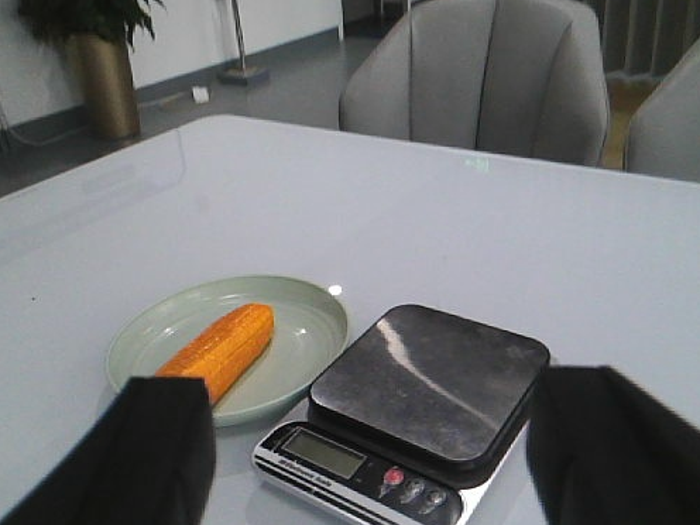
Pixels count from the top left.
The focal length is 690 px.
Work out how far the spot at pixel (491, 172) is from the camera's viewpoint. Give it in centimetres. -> approx. 91.1cm
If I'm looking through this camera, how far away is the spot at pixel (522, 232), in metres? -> approx. 0.758m
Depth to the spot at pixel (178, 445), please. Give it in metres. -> approx. 0.098m
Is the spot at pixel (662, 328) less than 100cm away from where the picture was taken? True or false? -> true
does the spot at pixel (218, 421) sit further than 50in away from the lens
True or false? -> false
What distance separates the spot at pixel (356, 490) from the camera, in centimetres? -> approx. 42.8cm
